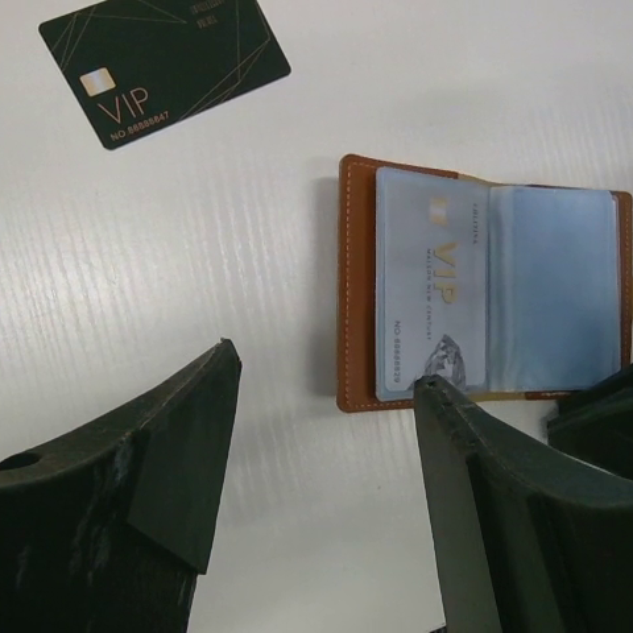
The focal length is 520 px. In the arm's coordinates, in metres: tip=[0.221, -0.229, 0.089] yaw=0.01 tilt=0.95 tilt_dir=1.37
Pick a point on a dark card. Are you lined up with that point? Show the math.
Dark card: at (147, 65)
Spot straight below the gripper: (282, 373)
Offset right in the picture ≈ -0.057 m
Offset up in the picture ≈ 0.127 m
Picture right, in the arm's axes = (cos(yaw), sin(yaw)) = (cos(0.01), sin(0.01)) = (1.000, 0.010)
Picture up, in the arm's axes = (-sin(yaw), cos(yaw)) = (-0.010, 1.000)
Move = offset right × picture right + offset up × picture up = -0.057 × (1.000, 0.010) + 0.127 × (-0.010, 1.000) = (-0.058, 0.126) m
New position = tip + move = (0.221, -0.229) + (-0.058, 0.126) = (0.163, -0.103) m
Distance to move = √((-0.058)² + 0.126²) = 0.139 m
Lined up (within 0.02 m)? 0.139 ≥ 0.02, so no
